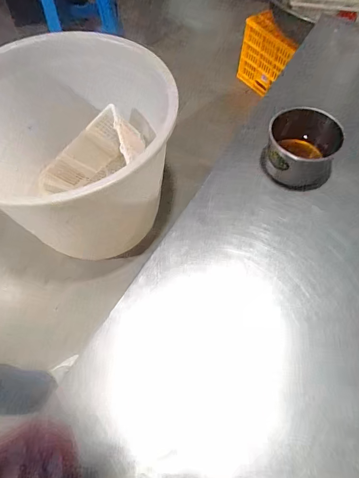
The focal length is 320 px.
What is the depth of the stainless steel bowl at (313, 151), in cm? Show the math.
Opposite edges: (263, 148), (341, 148)
Actual span ≈ 14.6 cm
Span in pixels = 341 - 263 = 78 px
Distance = focal length · actual span / span in pixels = 320 · 14.6 / 78 = 59.9 cm
